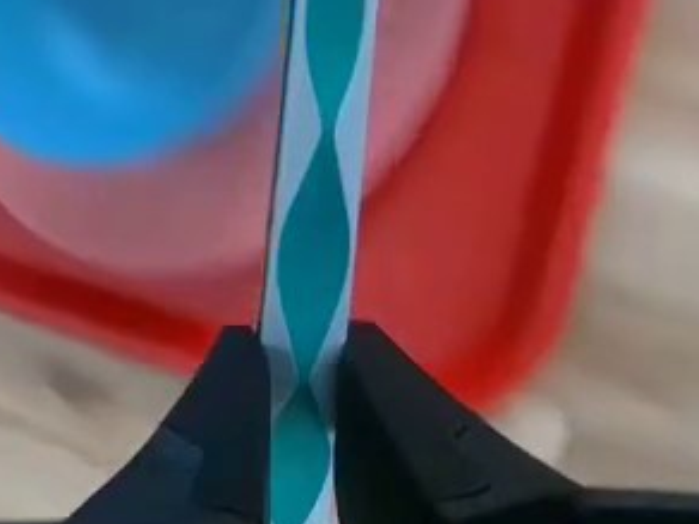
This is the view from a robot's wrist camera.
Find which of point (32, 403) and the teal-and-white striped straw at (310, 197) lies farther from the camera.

Point (32, 403) is the farther one.

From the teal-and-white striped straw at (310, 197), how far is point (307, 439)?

Around 30 millimeters.

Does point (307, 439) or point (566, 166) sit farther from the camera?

Point (566, 166) is further away.

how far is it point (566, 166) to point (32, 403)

Looks like 252 millimeters.

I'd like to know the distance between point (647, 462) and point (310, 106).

About 239 millimeters, straight-line.

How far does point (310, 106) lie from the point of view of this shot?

About 93 millimeters.

